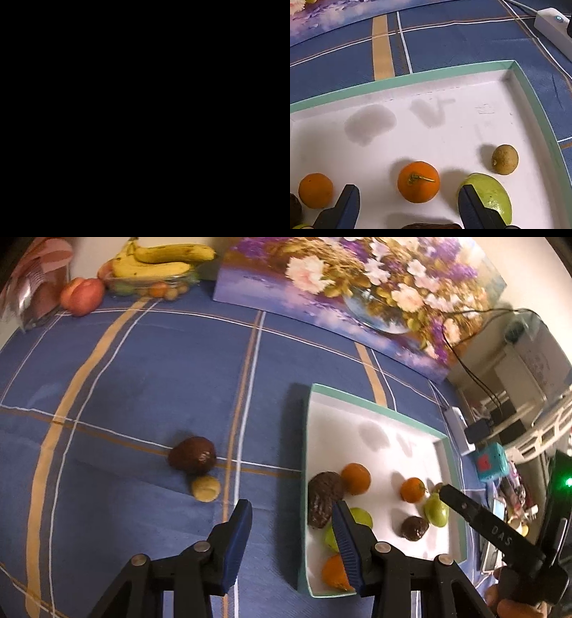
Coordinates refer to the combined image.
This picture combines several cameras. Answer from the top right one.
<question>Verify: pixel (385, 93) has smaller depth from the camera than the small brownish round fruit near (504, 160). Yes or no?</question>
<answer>No</answer>
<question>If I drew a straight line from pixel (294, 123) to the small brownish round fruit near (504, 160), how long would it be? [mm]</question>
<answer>Estimated: 251 mm.</answer>
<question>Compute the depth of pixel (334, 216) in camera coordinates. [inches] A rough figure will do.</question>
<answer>Roughly 3 in from the viewpoint.</answer>
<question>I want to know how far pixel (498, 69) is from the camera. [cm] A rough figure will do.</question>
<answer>Pixel (498, 69) sits about 24 cm away.</answer>
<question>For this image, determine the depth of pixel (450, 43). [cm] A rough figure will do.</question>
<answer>Around 30 cm.</answer>
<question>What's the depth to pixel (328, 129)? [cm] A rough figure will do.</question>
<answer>It's about 24 cm away.</answer>
